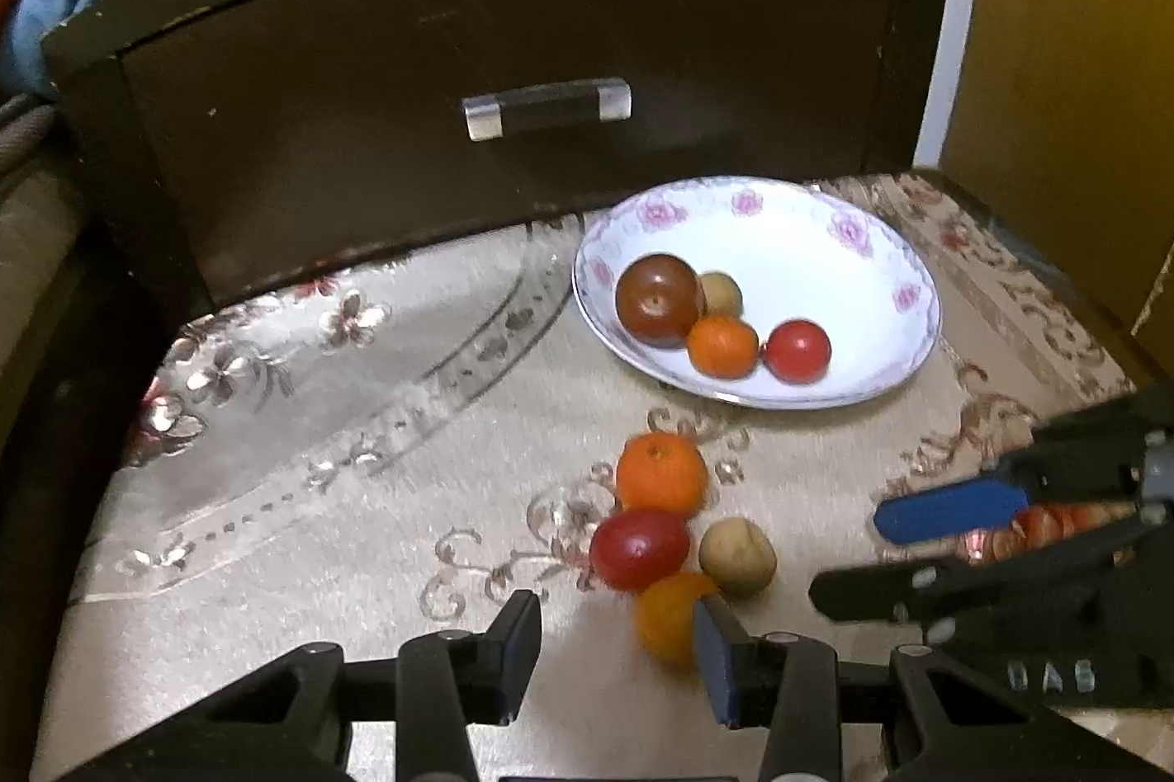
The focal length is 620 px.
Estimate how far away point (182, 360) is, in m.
0.30
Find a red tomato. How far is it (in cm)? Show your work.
Position in the image: (796, 351)
Opposite edges: (797, 319), (797, 385)
Apparent span = 385 - 319 = 66 px
True span ≈ 2.9 cm
Depth = focal length × true span / apparent span = 620 × 2.9 / 66 = 27.2 cm
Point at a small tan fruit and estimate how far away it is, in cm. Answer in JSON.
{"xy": [724, 294], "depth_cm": 28.4}
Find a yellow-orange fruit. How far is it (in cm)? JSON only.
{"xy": [672, 618], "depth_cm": 18.5}
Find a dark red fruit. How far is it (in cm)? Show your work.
Position in the image: (660, 300)
Opposite edges: (620, 276), (696, 322)
Apparent span = √((696 - 620)² + (322 - 276)²) = 89 px
True span ≈ 4.0 cm
Depth = focal length × true span / apparent span = 620 × 4.0 / 89 = 27.9 cm
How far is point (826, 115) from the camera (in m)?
0.34
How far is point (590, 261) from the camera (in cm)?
29.7
